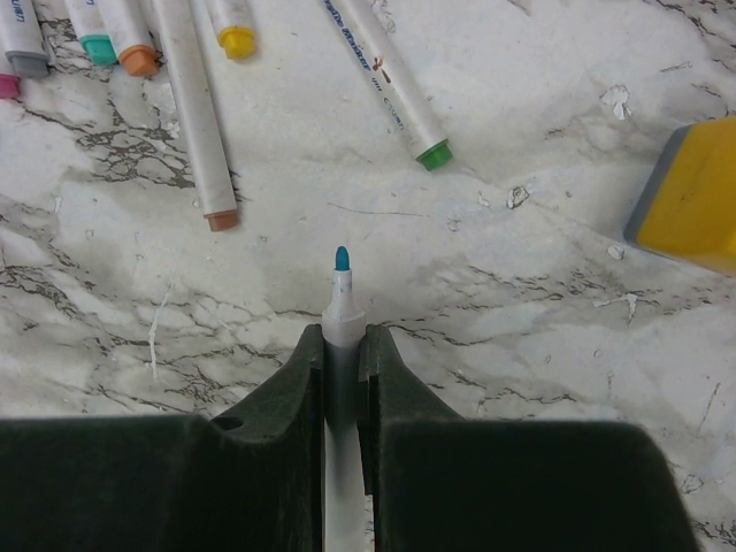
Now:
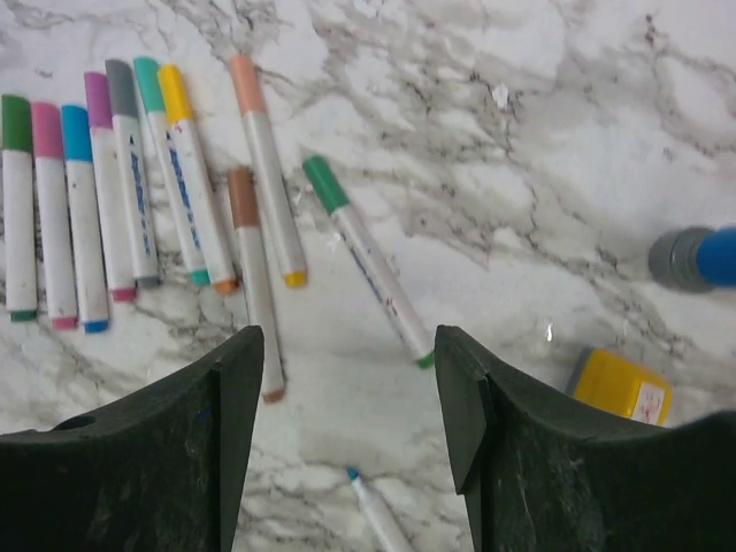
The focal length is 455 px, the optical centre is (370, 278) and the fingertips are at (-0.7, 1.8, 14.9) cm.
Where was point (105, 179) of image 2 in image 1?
out of view
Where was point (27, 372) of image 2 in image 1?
out of view
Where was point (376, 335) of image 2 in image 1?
[363, 125]
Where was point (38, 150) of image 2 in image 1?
out of view
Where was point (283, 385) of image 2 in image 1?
[236, 207]
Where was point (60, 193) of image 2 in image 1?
out of view
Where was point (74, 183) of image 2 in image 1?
out of view
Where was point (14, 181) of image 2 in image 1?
out of view
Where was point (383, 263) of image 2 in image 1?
[368, 10]
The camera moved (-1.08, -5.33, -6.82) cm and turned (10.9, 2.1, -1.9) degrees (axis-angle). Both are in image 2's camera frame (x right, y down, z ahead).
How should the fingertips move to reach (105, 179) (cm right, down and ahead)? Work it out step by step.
Match in image 1: out of view, so can't triangulate
Depth by eye ≈ 23.6 cm
Right of the camera ≈ -13.9 cm
Down from the camera ≈ -5.2 cm
From the fingertips = (right, down, depth) - fingertips = (-13.9, -5.2, 23.6) - (-0.7, 1.8, 14.9) = (-13.2, -7.0, 8.7) cm
Between the fingers? no
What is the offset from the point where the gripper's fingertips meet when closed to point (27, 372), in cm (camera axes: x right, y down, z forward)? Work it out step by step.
Match in image 1: out of view, so can't triangulate
Depth by eye ≈ 25.2 cm
Right of the camera ≈ -19.3 cm
Down from the camera ≈ 5.3 cm
From the fingertips = (right, down, depth) - fingertips = (-19.3, 5.3, 25.2) - (-0.7, 1.8, 14.9) = (-18.6, 3.5, 10.3) cm
Between the fingers? no
